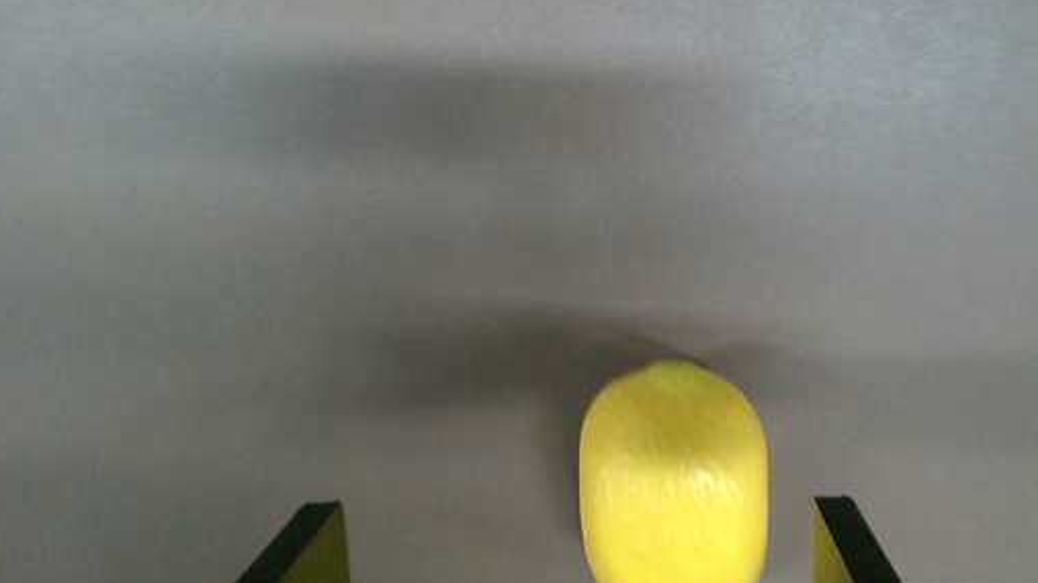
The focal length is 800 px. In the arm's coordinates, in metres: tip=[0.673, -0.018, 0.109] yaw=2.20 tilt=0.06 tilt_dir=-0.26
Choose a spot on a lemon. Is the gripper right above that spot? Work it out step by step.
Lemon: at (672, 444)
Going straight down, the gripper lands at: (615, 343)
Offset right in the picture ≈ 0.020 m
Offset up in the picture ≈ -0.013 m
Picture right, in the arm's axes = (cos(yaw), sin(yaw)) = (cos(2.20), sin(2.20)) = (-0.589, 0.808)
Picture up, in the arm's axes = (-sin(yaw), cos(yaw)) = (-0.808, -0.589)
Move = offset right * picture right + offset up * picture up = 0.020 * (-0.589, 0.808) + (-0.013) * (-0.808, -0.589) = (-0.001, 0.024) m
Goal = tip + move = (0.673, -0.018) + (-0.001, 0.024) = (0.672, 0.006) m
Distance to move = sqrt((-0.001)^2 + 0.024^2) = 0.024 m
Lined up (within 0.02 m)? 0.024 >= 0.02, so no
